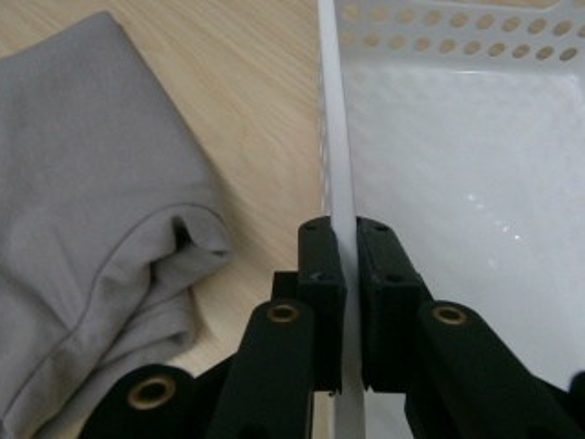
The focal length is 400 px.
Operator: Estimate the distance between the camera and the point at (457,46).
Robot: 22.5 centimetres.
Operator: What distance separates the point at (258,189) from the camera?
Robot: 21.2 centimetres.
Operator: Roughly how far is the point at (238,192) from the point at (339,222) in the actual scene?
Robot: 11.9 centimetres.
